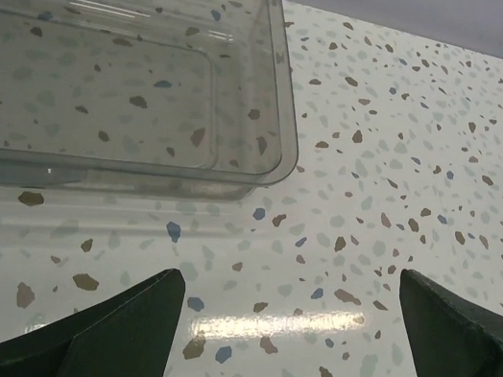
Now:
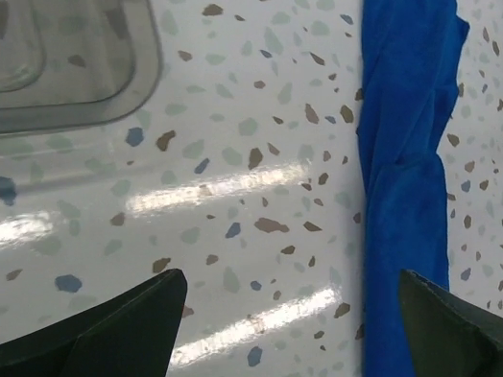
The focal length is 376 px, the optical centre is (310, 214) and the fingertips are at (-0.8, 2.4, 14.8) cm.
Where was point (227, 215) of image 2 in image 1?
[314, 281]
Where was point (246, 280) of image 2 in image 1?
[322, 336]
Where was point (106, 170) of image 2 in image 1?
[236, 231]
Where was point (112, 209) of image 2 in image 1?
[235, 258]
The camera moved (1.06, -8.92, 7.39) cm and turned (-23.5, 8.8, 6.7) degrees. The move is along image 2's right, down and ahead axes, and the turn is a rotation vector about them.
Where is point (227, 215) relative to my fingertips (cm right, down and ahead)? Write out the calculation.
Same point in image 1: (314, 281)
Lens distortion: small
With the camera's turn undone = (314, 281) rotated by (23.5, -8.8, -6.7) degrees = (254, 127)
Disparity in y = 127 - 215 = -88 px
Pixels from centre = 127 - 214 = -87 px
Depth = (focal length * move down - pixels from centre * move ahead) / disparity = (376 * (-8.92) - (-87) * 7.39) / (-88) = (-3353.92 - (-642.93)) / (-88) = -2710.99 / (-88) = 30.8 cm
Right of the camera = (x - centre x) * depth / focal length = (227 - 310) * 30.8 / 376 = -6.8 cm
Down from the camera = (y - centre y) * depth / focal length = (215 - 214) * 30.8 / 376 = 0.1 cm
Offset = (right, down, depth) - fingertips = (-6.8, 0.1, 30.8) - (-0.8, 2.4, 14.8) = (-6.0, -2.3, 16.0) cm
Between the fingers? no
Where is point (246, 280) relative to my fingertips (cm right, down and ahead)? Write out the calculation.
Same point in image 1: (322, 336)
Lens distortion: small
With the camera's turn undone = (322, 336) rotated by (23.5, -8.8, -6.7) degrees = (269, 179)
Disparity in y = 179 - 280 = -101 px
Pixels from centre = 179 - 214 = -35 px
Depth = (focal length * move down - pixels from centre * move ahead) / disparity = (376 * (-8.92) - (-35) * 7.39) / (-101) = (-3353.92 - (-258.65)) / (-101) = -3095.27 / (-101) = 30.6 cm
Right of the camera = (x - centre x) * depth / focal length = (246 - 310) * 30.6 / 376 = -5.2 cm
Down from the camera = (y - centre y) * depth / focal length = (280 - 214) * 30.6 / 376 = 5.4 cm
Offset = (right, down, depth) - fingertips = (-5.2, 5.4, 30.6) - (-0.8, 2.4, 14.8) = (-4.4, 3.0, 15.8) cm
Between the fingers? no
